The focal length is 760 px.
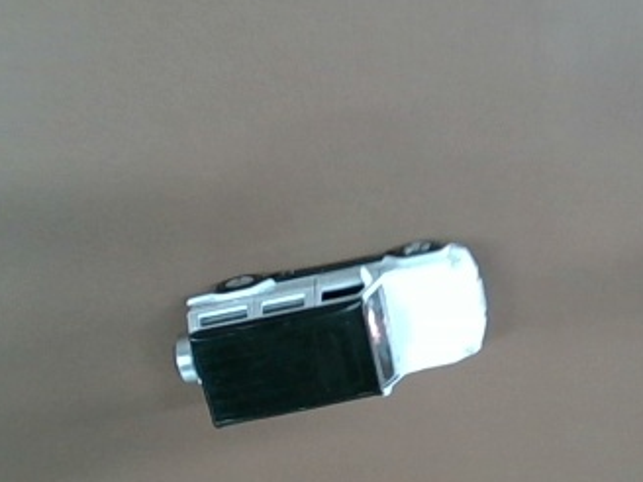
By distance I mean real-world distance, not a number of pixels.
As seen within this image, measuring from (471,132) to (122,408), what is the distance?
0.673 ft

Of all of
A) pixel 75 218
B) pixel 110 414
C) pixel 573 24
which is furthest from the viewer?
pixel 110 414

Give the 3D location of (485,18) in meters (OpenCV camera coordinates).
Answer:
(0.069, -0.093, 0.318)

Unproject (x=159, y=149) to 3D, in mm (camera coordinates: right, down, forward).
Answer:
(-69, -39, 331)

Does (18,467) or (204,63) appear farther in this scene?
(18,467)

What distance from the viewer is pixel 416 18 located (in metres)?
0.318

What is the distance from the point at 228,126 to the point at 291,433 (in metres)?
0.148

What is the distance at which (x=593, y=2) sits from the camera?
31.6cm

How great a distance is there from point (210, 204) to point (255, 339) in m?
0.069

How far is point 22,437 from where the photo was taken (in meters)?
0.363

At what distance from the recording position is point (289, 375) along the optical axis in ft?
1.002

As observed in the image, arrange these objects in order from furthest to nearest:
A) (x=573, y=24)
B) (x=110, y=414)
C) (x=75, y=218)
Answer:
(x=110, y=414) > (x=75, y=218) > (x=573, y=24)

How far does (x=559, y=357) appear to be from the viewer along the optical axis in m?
0.354

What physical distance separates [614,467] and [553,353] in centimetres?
7.1

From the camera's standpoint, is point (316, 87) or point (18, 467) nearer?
point (316, 87)

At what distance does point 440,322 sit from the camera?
12.53 inches

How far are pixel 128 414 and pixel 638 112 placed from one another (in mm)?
270

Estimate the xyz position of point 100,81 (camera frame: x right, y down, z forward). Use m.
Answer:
(-0.092, -0.066, 0.324)

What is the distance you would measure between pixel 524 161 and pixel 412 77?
6.2cm

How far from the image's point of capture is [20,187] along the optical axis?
335 mm

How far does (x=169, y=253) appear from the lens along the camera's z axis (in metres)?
0.343

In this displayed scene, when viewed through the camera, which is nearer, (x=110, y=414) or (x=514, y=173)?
(x=514, y=173)

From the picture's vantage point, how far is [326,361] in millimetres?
304
